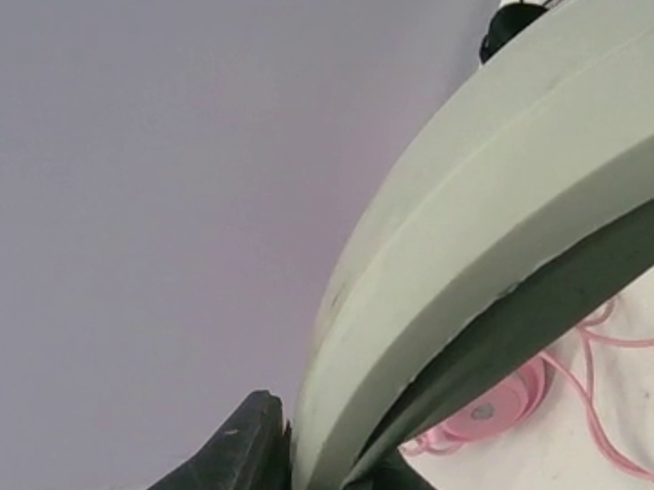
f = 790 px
please estimate depth for the surface at (314, 232)
I need it in cm. Just the number.
69.8

Tell me how far it is between the surface at (243, 270) and the surface at (328, 86). I need it in cm. Just the number.
17.0

Can you measure the surface at (314, 232) to the surface at (372, 192)? I need it in cm. Just the number.
6.2

distance from the surface at (212, 357) to the surface at (283, 28)? I need it in cm. Just the number.
29.4

Report the depth value at the surface at (283, 28). I need it in cm. Just the number.
60.3

Give me the depth of the surface at (279, 427). I need it in cm. Just the number.
12.1

Estimate depth: the surface at (372, 192). I need it in cm. Just the number.
70.3

Find the distance between the surface at (243, 270) and the camera. I need it in cm. Just the number.
68.4

